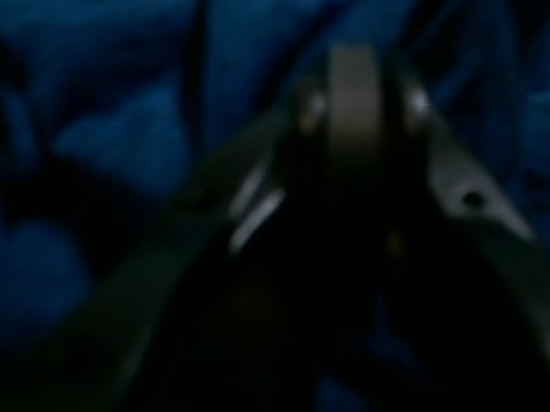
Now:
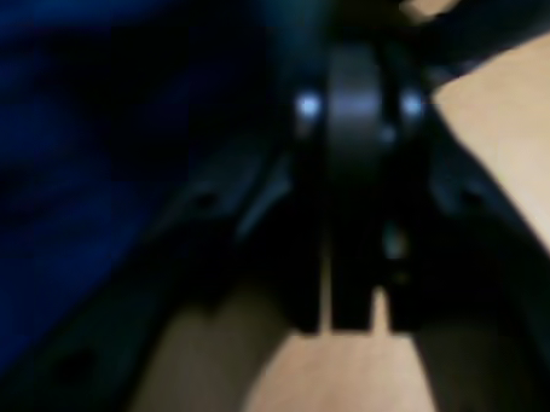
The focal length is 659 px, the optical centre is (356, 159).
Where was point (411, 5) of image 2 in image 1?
hidden
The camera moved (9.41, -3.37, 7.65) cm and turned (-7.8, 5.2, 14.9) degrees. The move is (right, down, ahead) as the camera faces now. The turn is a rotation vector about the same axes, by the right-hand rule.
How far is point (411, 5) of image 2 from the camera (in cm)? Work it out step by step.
Match in image 1: hidden, so can't triangulate
Depth by eye ≈ 104.7 cm
